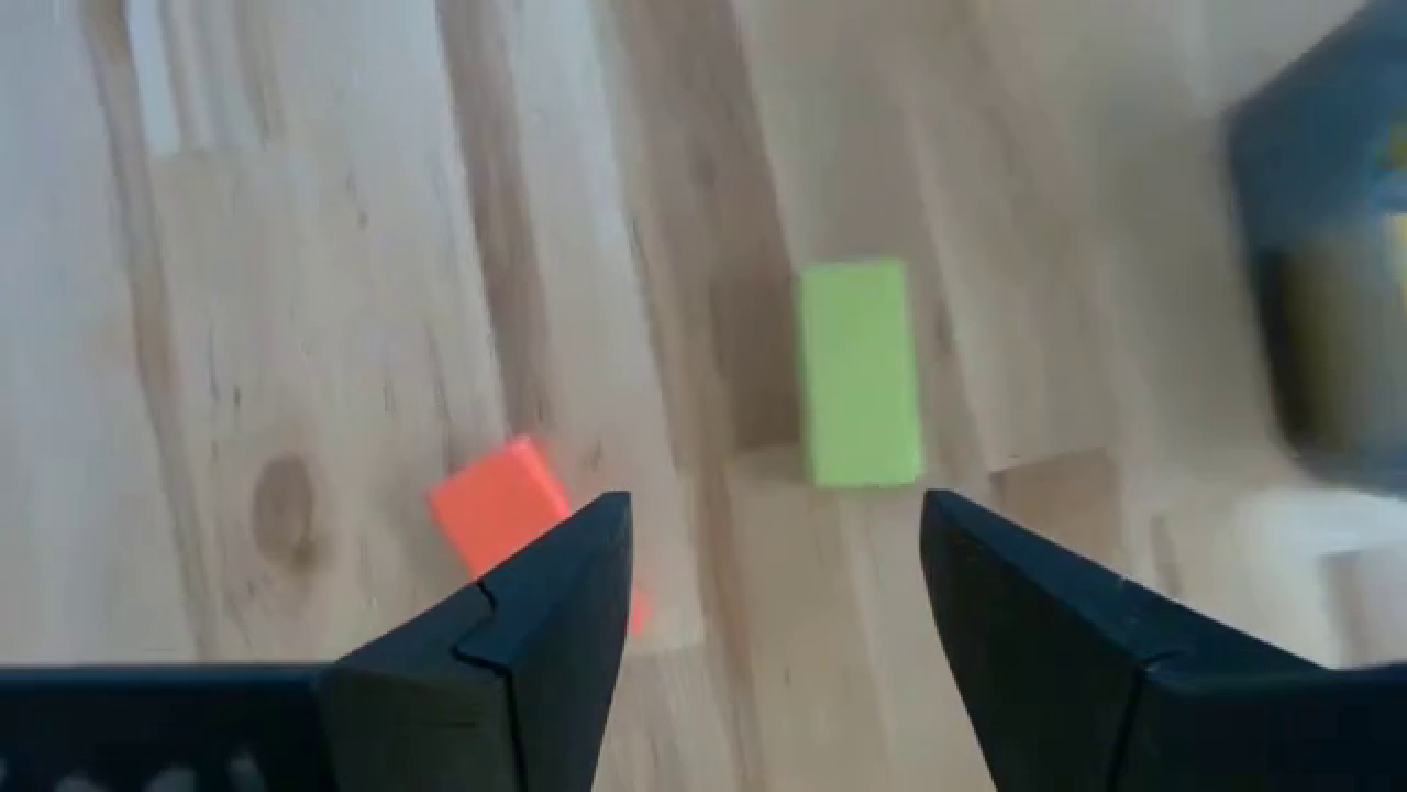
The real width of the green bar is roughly 1.2in.
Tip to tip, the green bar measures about 2.4in.
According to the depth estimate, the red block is 7.4in from the camera.
